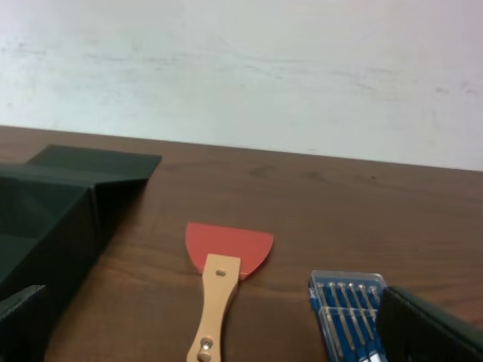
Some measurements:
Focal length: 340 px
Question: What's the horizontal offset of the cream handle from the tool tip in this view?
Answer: Should be 7mm right.

